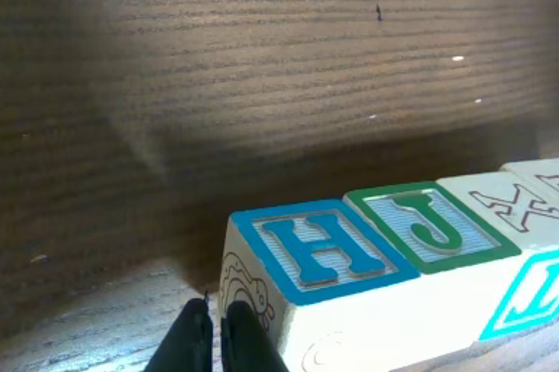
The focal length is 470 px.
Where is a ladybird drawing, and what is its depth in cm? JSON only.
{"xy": [242, 287], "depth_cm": 9.8}
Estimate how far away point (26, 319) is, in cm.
10.2
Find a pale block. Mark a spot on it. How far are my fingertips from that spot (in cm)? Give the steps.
Where the fingertips would meet: pixel (215, 324), depth ≈ 9.5 cm
Pale block: pixel (323, 267), depth ≈ 9.2 cm
Forward = object depth - fingertip depth = 9.2 - 9.5 = -0.3 cm
Right of the fingertips ≈ 2.1 cm
Down from the fingertips ≈ -1.2 cm
Distance = √(forward² + right² + down²) = √((-0.3)² + 2.1² + (-1.2)²) = 2.4 cm
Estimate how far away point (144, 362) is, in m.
0.115
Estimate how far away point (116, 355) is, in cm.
11.1
